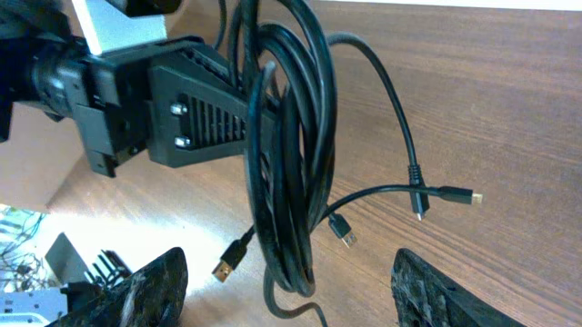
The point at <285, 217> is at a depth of 4 inches.
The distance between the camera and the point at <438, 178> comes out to 17 inches.
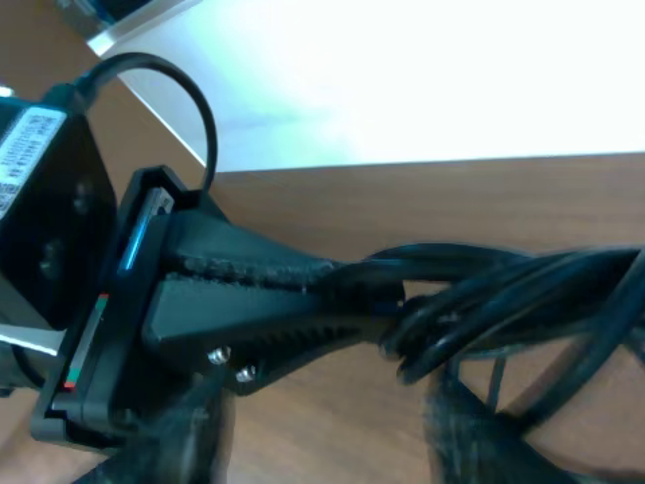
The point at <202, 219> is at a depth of 6 inches.
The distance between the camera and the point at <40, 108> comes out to 4 inches.
